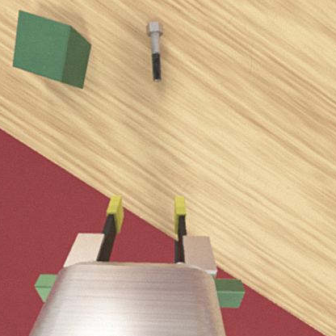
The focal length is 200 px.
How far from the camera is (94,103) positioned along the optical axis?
0.928 ft

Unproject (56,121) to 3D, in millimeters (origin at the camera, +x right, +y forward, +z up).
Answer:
(-164, 290, 68)

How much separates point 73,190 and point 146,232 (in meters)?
0.433

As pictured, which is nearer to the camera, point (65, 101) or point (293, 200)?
point (65, 101)

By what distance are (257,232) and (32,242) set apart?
47.80 inches

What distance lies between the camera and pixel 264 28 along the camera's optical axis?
25.7cm

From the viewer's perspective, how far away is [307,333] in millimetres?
1149

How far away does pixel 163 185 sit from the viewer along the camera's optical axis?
307mm

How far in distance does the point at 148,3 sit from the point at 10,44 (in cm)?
19.5

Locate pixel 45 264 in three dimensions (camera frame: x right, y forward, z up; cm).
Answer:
(-69.9, 111.5, -54.7)

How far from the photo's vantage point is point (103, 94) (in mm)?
280

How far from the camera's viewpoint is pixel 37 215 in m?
1.047

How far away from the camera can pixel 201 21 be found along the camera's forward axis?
257 millimetres

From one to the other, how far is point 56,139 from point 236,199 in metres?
0.284

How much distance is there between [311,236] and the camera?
317 mm
